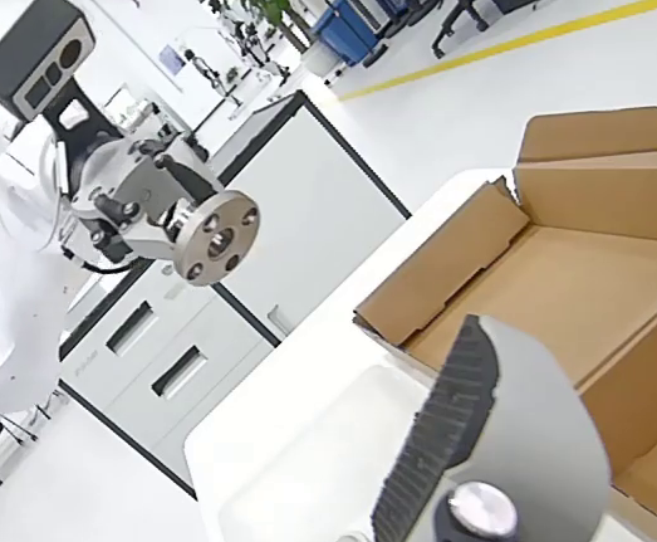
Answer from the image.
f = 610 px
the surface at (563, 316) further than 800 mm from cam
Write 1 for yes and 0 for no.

0

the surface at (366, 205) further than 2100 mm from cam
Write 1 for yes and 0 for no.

0

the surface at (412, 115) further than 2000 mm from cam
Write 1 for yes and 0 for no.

1

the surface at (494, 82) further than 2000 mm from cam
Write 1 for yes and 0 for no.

1

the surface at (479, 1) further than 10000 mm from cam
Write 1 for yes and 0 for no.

0

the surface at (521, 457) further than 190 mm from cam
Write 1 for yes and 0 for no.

0

